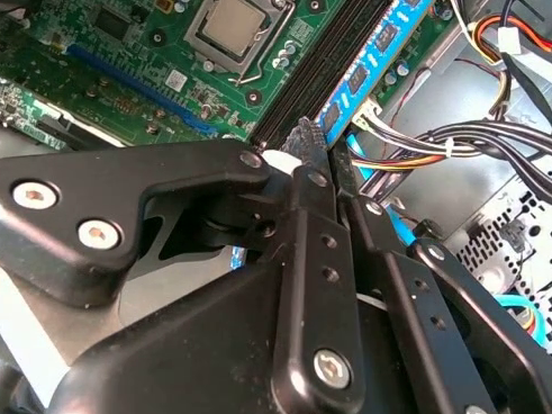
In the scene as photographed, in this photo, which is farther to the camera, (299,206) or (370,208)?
(370,208)

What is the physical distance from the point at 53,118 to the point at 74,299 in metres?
0.286

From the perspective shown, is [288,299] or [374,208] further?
[374,208]

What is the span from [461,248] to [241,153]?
13.10 inches

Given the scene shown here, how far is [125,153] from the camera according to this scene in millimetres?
95

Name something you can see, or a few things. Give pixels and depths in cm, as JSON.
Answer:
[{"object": "long black slot rails", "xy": [316, 64], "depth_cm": 29.4}, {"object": "processor socket", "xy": [232, 24], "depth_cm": 27.7}]

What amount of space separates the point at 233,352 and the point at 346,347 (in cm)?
1.8

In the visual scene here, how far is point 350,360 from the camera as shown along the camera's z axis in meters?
0.070

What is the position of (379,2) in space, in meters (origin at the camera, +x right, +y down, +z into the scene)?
(0.064, -0.127, 0.269)

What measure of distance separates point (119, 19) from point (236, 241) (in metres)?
0.229

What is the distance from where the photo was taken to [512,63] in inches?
9.15

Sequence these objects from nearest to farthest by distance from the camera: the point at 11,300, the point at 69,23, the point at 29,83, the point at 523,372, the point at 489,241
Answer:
1. the point at 11,300
2. the point at 523,372
3. the point at 29,83
4. the point at 69,23
5. the point at 489,241

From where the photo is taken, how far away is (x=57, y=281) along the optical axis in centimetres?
7.1

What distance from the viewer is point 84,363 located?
0.060m

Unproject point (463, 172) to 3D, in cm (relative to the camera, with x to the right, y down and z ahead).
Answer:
(15.4, -2.8, 36.3)

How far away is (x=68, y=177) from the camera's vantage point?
0.082 meters

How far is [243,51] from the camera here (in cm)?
28.7

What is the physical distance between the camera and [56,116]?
307mm
